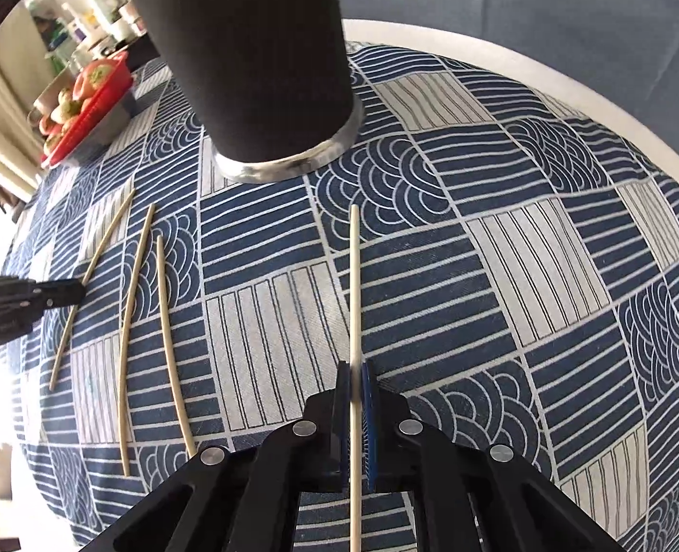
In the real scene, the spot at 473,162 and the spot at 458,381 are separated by 0.13 m, point to point.
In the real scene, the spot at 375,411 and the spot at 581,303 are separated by 0.13 m, point to point.
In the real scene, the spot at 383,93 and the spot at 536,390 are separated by 0.23 m, point to point.
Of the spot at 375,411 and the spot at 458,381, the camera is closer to the spot at 375,411.
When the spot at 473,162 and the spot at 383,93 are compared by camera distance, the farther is the spot at 383,93.
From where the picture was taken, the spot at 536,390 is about 0.11 m away.
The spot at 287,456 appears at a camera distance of 0.06 m.
